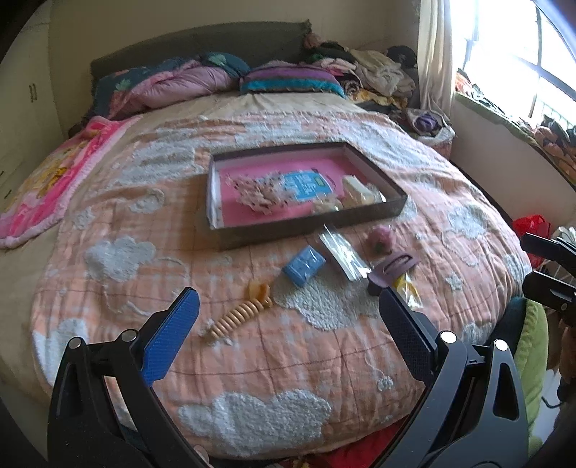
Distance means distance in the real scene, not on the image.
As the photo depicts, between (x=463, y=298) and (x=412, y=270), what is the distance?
0.317 feet

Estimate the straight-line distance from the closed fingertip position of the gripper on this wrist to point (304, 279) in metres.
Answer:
0.106

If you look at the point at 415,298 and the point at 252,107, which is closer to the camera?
the point at 415,298

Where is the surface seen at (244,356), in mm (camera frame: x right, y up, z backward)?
(-42, -127, -193)

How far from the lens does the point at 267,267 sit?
26.3cm

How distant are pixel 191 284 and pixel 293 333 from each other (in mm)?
129

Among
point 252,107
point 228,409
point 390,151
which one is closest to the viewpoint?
point 228,409

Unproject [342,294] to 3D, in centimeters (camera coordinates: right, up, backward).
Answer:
(6.4, -7.6, -24.5)

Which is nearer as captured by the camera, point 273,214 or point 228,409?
point 228,409

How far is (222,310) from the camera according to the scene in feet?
0.730

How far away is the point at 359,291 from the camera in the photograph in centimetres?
24.8

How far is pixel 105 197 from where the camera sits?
0.360 meters

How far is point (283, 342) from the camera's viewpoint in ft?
0.671

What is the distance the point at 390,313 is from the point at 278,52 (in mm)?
2189

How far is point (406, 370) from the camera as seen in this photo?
0.600 ft

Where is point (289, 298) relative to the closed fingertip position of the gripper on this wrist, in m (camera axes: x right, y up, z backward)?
(0.003, -0.042, -0.109)

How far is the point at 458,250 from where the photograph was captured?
28.9 centimetres

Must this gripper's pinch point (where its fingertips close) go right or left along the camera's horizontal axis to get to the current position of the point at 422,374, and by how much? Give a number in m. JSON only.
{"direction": "right", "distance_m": 0.050}

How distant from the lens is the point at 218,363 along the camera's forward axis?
0.607ft

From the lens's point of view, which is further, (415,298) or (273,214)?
(273,214)

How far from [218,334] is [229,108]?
900 mm

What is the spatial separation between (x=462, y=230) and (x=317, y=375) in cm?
36.3

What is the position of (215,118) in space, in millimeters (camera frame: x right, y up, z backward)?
(-254, 390, -681)

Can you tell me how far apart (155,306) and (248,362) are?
0.404 ft

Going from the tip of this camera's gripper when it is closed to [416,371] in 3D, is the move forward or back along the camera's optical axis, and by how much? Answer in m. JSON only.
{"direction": "back", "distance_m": 0.069}

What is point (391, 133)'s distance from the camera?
2.155 ft

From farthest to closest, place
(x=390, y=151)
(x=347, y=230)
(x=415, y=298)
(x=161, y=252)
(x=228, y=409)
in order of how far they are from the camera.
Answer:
(x=390, y=151)
(x=347, y=230)
(x=161, y=252)
(x=415, y=298)
(x=228, y=409)
